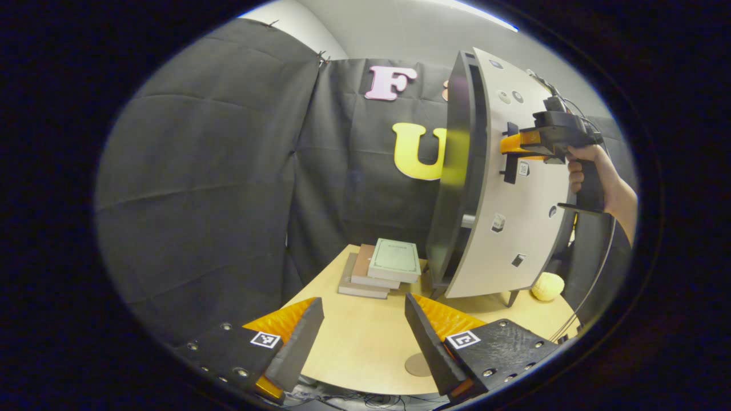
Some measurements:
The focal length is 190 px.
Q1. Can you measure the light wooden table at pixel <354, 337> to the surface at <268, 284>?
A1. Close to 68.1 centimetres.

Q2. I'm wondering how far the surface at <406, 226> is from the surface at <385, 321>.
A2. About 57.0 centimetres.

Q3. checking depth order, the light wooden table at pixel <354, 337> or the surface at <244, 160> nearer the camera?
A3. The light wooden table at pixel <354, 337> is nearer.

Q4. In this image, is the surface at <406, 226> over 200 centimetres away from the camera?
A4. no

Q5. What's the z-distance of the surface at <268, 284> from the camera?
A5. Approximately 81.9 centimetres.

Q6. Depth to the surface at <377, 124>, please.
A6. I'd say 86.8 centimetres.

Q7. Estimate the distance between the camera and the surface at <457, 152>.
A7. That's 46.9 centimetres.

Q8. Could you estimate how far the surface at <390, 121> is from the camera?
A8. The depth is 85.7 centimetres.

